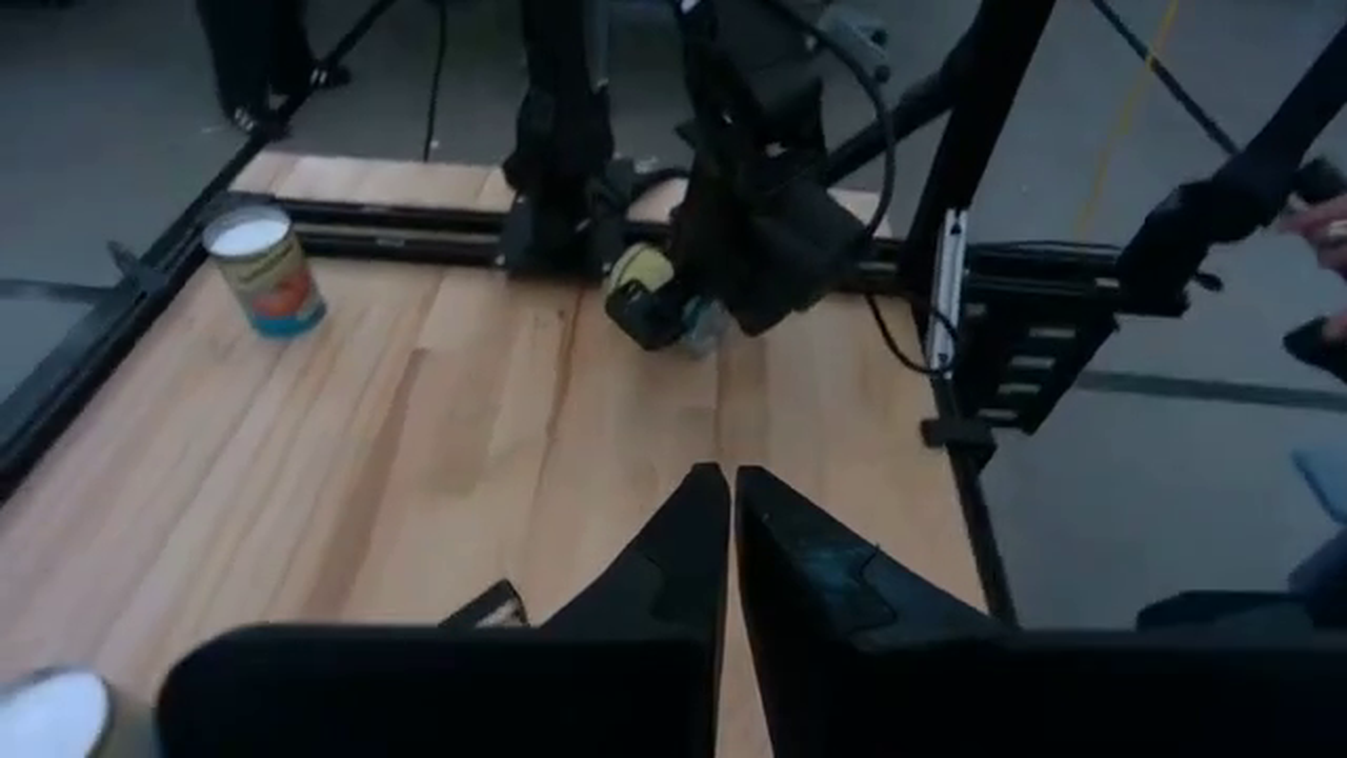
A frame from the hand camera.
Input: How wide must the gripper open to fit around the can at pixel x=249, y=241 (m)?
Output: 0.066 m
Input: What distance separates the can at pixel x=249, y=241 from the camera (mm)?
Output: 567 mm
